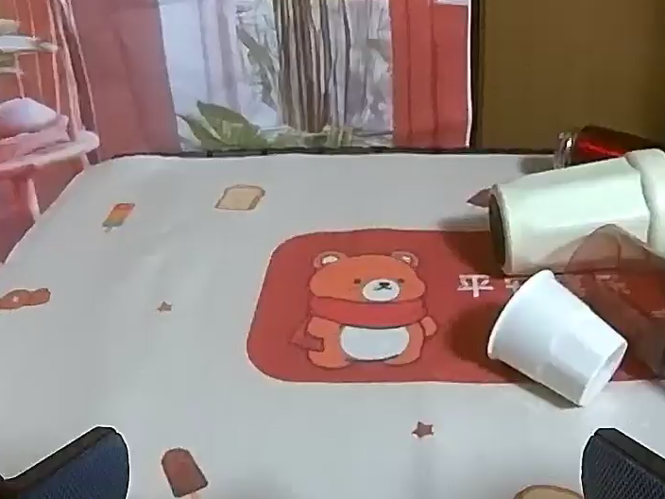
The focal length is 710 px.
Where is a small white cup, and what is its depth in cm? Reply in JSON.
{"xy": [548, 336], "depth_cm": 39.2}
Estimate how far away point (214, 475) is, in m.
0.374
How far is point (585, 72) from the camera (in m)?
0.761
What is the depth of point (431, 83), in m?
0.870
